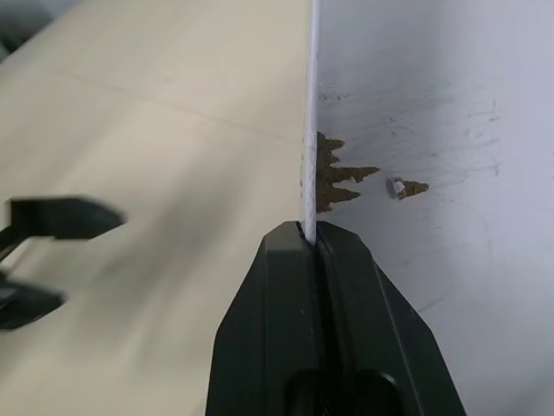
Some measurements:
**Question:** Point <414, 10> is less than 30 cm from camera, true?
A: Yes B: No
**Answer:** A: Yes

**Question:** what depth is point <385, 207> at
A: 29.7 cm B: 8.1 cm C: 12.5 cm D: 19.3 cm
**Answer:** C: 12.5 cm

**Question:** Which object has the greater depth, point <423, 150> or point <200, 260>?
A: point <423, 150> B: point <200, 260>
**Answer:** B: point <200, 260>

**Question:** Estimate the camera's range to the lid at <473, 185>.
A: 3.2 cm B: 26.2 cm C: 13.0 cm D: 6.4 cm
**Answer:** C: 13.0 cm

